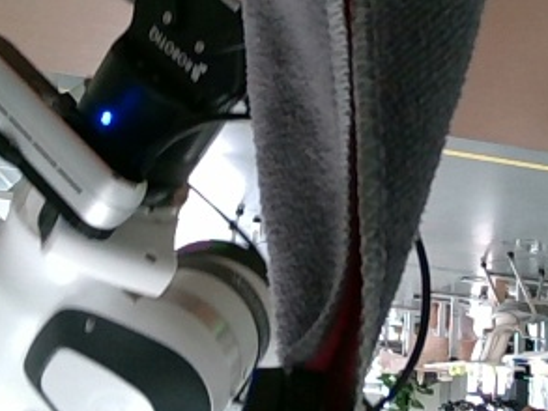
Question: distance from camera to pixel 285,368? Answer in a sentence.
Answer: Relative to the camera, pixel 285,368 sits at a depth of 160 mm.

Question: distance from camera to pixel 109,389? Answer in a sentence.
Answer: Relative to the camera, pixel 109,389 sits at a depth of 423 mm.

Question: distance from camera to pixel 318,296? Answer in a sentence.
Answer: Relative to the camera, pixel 318,296 sits at a depth of 155 mm.

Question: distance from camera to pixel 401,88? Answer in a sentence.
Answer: Relative to the camera, pixel 401,88 sits at a depth of 139 mm.

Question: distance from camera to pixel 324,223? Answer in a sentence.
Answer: Relative to the camera, pixel 324,223 sits at a depth of 152 mm.

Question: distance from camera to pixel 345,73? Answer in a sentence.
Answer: Relative to the camera, pixel 345,73 sits at a depth of 141 mm.

